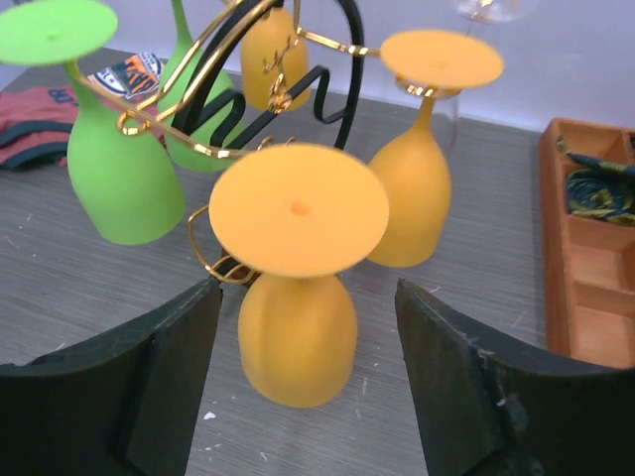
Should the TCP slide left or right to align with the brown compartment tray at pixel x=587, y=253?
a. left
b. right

b

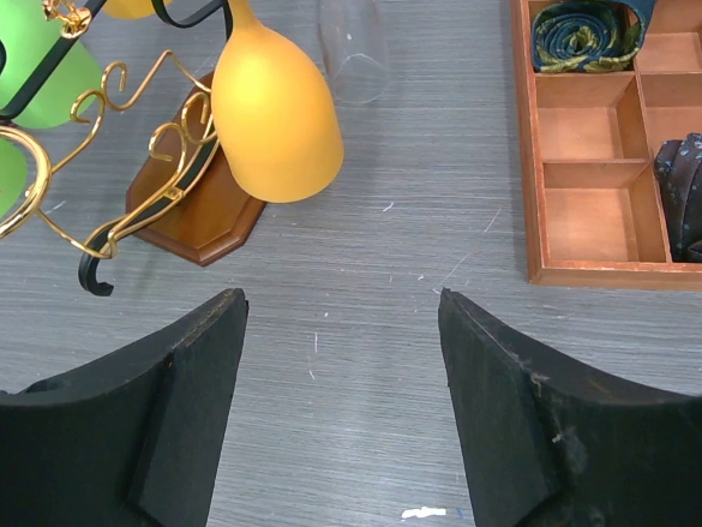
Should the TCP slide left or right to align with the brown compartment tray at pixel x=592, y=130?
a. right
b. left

a

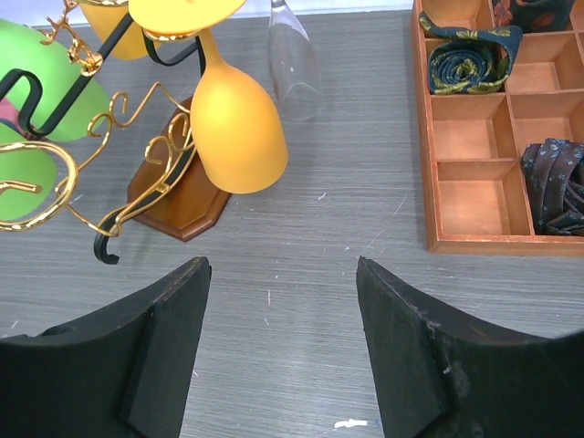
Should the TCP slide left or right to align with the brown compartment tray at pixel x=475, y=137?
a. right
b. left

a

